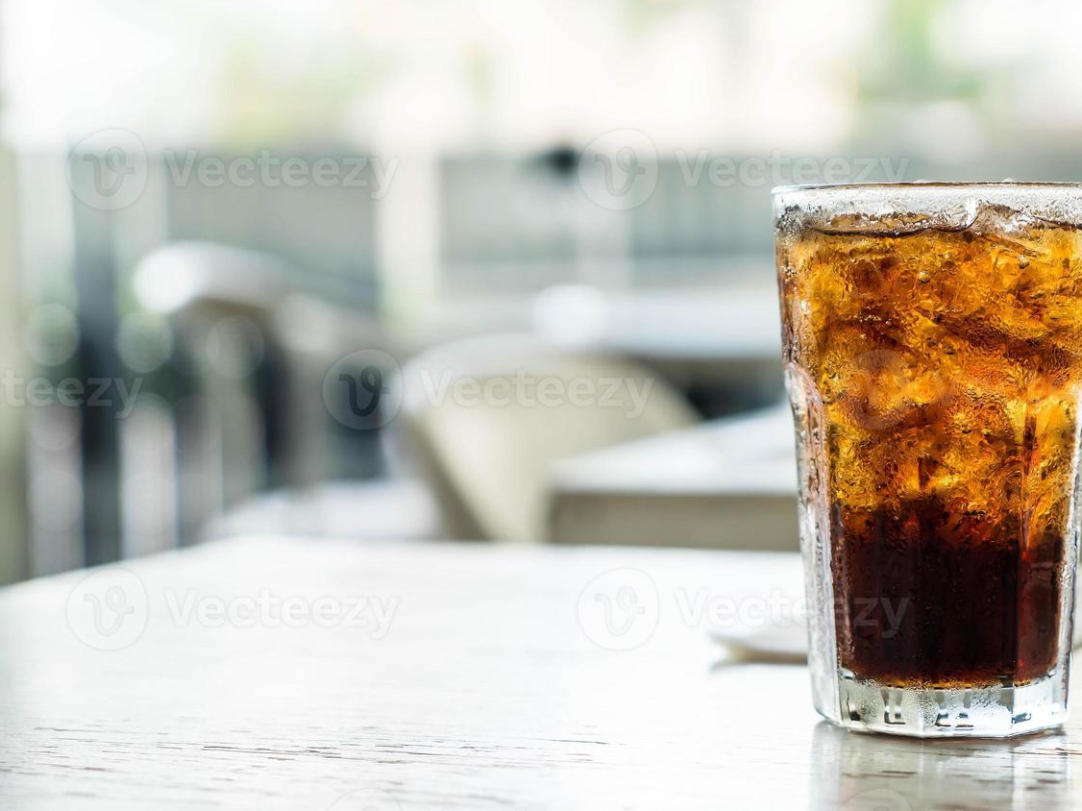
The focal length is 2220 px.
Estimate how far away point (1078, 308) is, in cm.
59.9
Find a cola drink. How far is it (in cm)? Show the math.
Location: (940, 442)
Edge pixels: (940, 730), (945, 188)
Size in pixels = √((945 − 940)² + (730 − 188)²) = 542 px
True size ≈ 14.3 cm
Distance = focal length × true size / size in pixels = 2220 × 14.3 / 542 = 58.6 cm
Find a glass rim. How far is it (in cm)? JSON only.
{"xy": [953, 186], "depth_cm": 58.1}
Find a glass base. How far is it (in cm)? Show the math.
Location: (950, 707)
Edge pixels: (820, 710), (1066, 704)
Size in pixels = √((1066 − 820)² + (710 − 704)²) = 246 px
True size ≈ 6.4 cm
Distance = focal length × true size / size in pixels = 2220 × 6.4 / 246 = 57.8 cm
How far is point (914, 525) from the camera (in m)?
0.59
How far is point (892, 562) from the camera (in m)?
0.59
